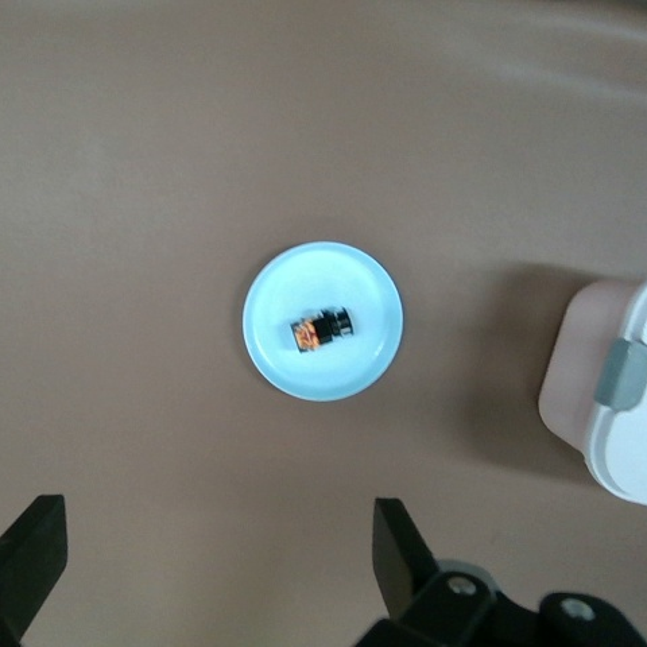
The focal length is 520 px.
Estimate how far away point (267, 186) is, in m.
0.605
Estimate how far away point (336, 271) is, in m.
0.612
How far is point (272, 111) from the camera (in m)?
0.593
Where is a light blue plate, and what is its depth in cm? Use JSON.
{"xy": [312, 276], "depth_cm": 61.2}
